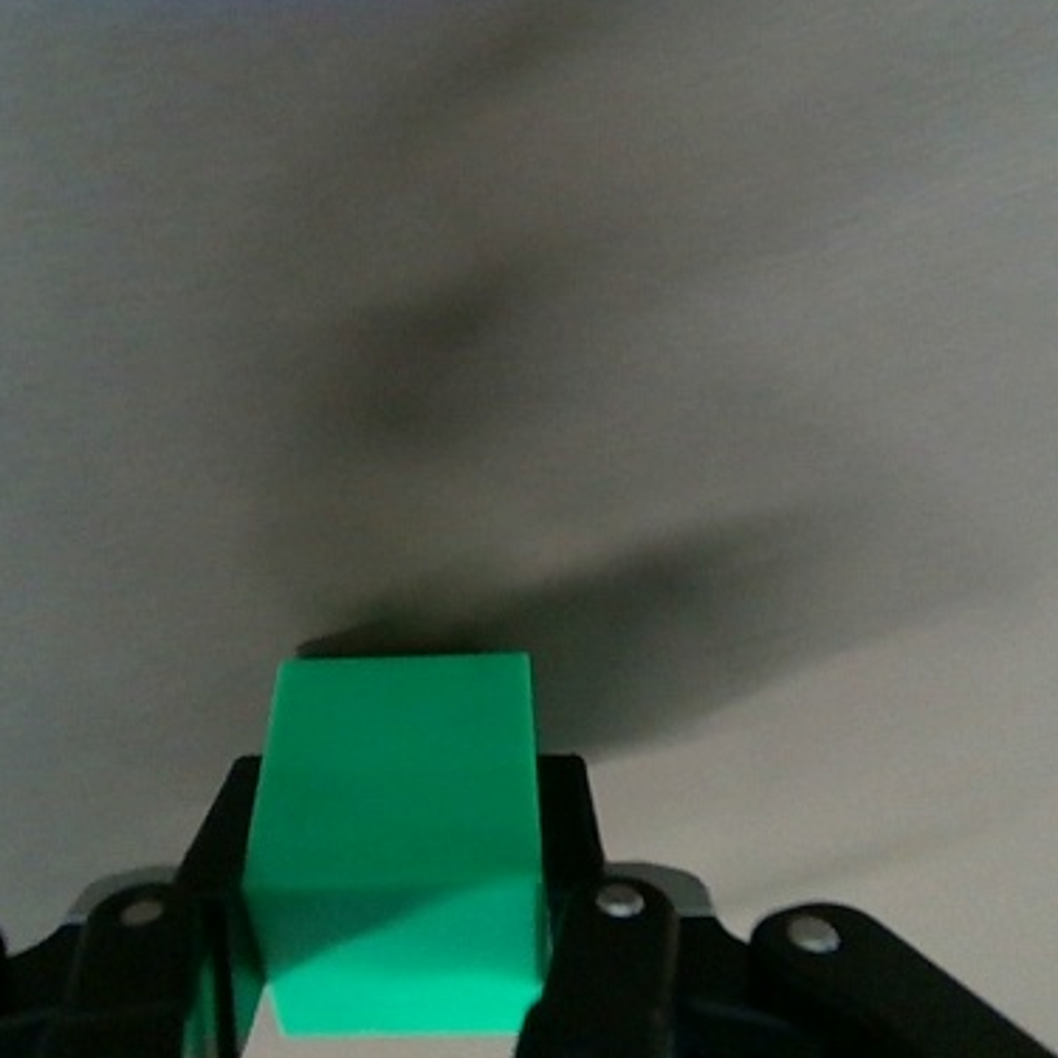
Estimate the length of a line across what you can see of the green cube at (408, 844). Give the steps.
Real size ≈ 3.4 cm
Edges: (246, 844), (543, 844)
Size in the image = 543 − 246 = 297 px
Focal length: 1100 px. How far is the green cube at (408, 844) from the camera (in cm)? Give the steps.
Distance = focal length × real size / size in the image = 1100 × 3.4 / 297 = 12.6 cm
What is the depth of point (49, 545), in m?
0.143
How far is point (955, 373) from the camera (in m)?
0.135
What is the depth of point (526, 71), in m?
0.113
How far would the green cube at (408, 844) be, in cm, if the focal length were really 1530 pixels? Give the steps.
Distance = focal length × real size / size in the image = 1530 × 3.4 / 297 = 17.5 cm
